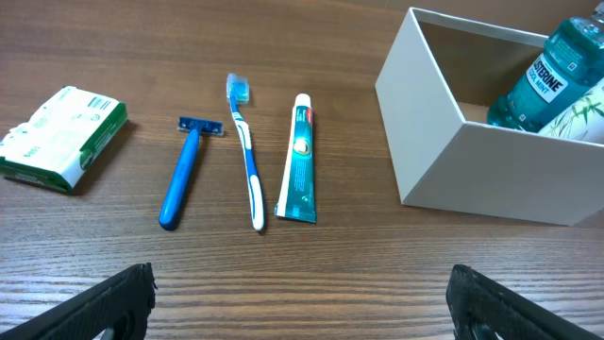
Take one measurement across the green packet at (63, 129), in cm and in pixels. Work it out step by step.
Real size ≈ 8.6 cm
Edge pixels: (25, 180), (92, 93)
Apparent size = √((92 - 25)² + (180 - 93)²) = 110 px
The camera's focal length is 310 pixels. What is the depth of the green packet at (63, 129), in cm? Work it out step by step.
Depth = focal length × real size / apparent size = 310 × 8.6 / 110 = 24.2 cm
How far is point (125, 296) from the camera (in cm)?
8.1
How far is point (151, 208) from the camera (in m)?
0.24
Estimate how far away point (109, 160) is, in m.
0.26
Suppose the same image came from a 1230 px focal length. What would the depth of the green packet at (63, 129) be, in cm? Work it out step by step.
Depth = focal length × real size / apparent size = 1230 × 8.6 / 110 = 96.2 cm
